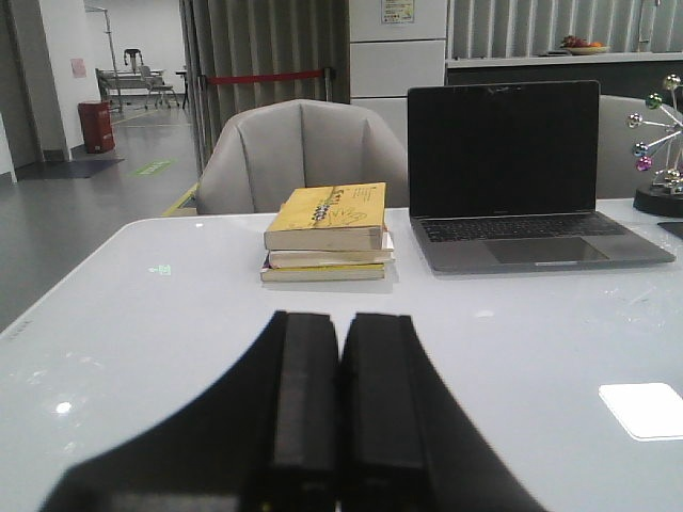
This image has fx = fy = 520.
Prompt: Depth to the spot at (586, 305), please. [cm] Round it.
Response: Maybe 57 cm.

Prompt: Let me check the distance from the spot at (567, 254) to the spot at (137, 296). [cm] Round it.
Response: Around 54 cm.

Prompt: Check: the spot at (330, 125) nearer than 77 cm to camera? Yes or no?
Response: No

Prompt: How far does the camera sit from the spot at (387, 382)? [cm] Round it.
Response: Roughly 9 cm from the viewpoint.

Prompt: In this photo, does the spot at (451, 109) lie less than 40 cm from the point the shot was taken from? Yes or no?
Response: No

Prompt: Is the spot at (306, 145) or is the spot at (137, 296) the farther one from the camera?
Response: The spot at (306, 145), I'd say.

Prompt: distance the spot at (330, 125) and the spot at (586, 305)
[cm] Round it.
Response: Around 78 cm.

